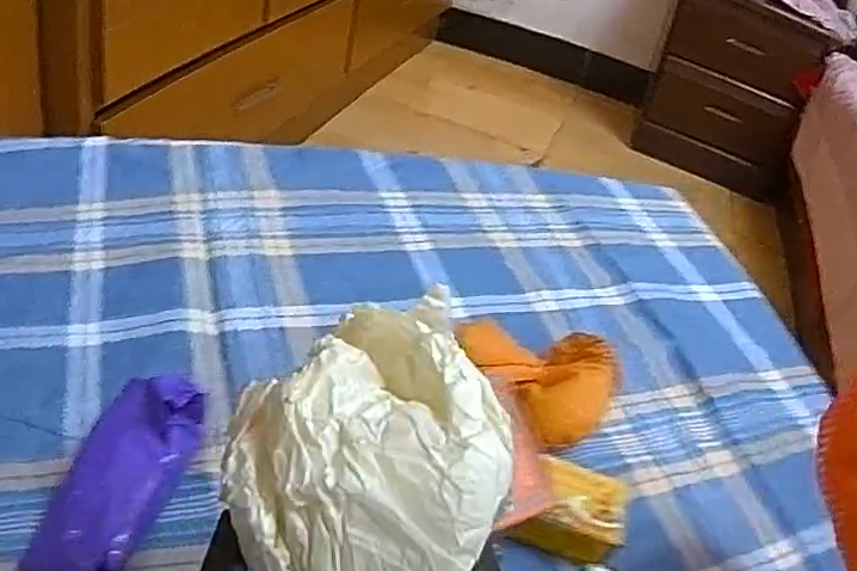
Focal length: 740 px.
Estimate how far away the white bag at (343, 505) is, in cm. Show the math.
True size: about 3.9 cm
Edges: (236, 530), (511, 468)
Apparent size = sqrt((511 - 236)^2 + (530 - 468)^2) = 282 px
Depth = focal length * true size / apparent size = 740 * 3.9 / 282 = 10.2 cm
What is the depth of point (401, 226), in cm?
35.7
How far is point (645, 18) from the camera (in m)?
1.889
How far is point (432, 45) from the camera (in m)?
2.115
